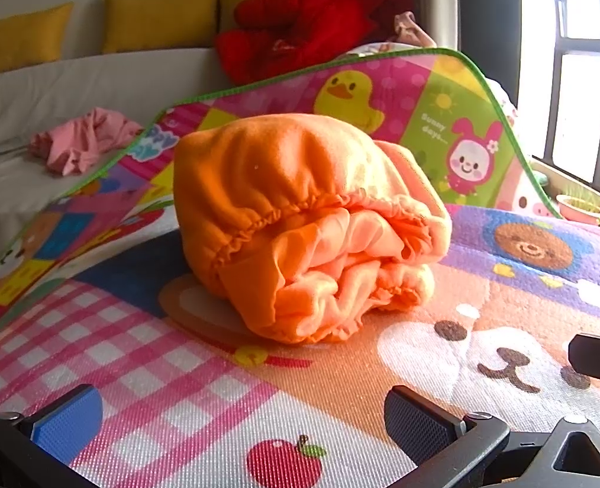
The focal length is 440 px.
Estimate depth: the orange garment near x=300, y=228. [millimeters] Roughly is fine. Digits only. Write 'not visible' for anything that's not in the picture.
225

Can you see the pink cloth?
Yep.

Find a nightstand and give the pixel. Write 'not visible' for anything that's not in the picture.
not visible

